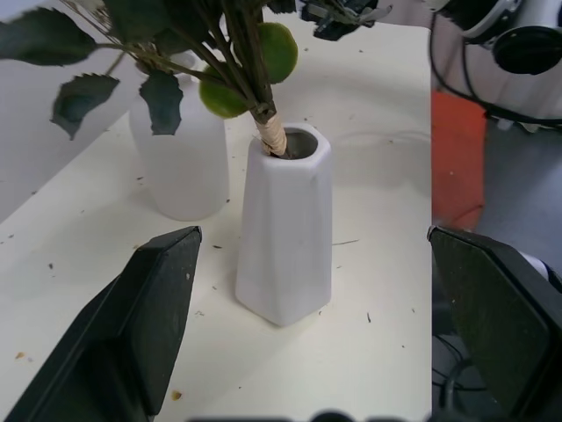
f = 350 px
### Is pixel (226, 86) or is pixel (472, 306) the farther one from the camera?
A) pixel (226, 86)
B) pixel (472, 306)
A

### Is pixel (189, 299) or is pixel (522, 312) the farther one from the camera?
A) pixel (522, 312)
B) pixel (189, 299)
B

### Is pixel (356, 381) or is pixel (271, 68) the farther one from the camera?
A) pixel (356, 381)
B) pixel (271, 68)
A

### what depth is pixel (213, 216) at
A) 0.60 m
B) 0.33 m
B

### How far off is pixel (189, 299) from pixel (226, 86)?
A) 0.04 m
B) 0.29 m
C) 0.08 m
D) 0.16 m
C

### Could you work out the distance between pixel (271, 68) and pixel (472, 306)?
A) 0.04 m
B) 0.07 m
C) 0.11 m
C

